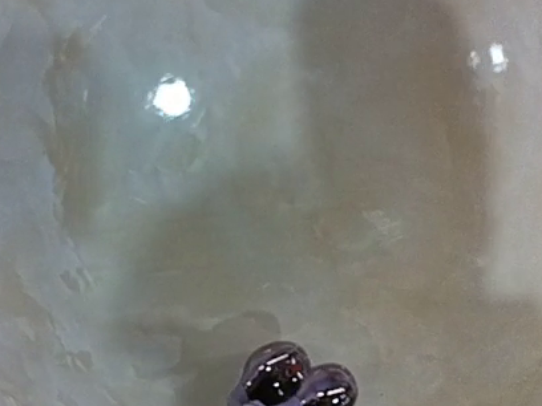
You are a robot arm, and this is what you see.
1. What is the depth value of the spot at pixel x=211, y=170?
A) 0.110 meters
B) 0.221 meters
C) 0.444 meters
A) 0.110 meters
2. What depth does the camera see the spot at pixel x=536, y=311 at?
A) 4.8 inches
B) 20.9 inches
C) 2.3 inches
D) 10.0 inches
A) 4.8 inches
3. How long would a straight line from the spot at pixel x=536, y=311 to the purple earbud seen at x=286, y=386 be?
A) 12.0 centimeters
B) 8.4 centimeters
B) 8.4 centimeters
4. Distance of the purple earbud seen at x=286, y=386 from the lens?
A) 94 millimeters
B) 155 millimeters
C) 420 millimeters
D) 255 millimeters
A) 94 millimeters
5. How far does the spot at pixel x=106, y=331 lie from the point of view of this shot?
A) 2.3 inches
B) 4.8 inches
B) 4.8 inches
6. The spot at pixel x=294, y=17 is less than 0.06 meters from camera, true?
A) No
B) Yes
A) No
